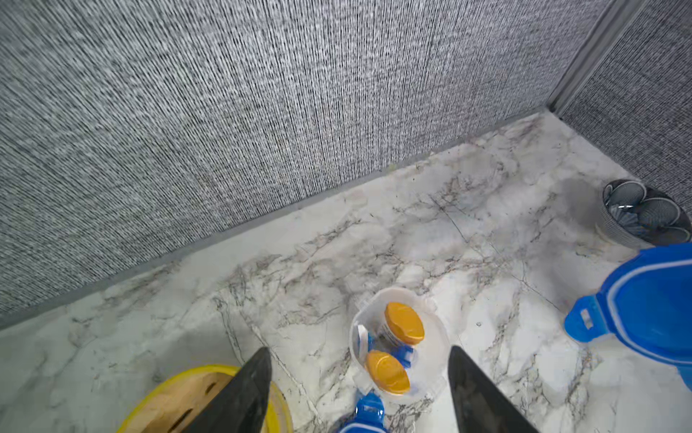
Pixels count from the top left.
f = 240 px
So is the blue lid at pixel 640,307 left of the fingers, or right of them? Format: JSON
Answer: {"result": "right"}
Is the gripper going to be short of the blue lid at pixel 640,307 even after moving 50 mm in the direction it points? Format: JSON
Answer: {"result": true}
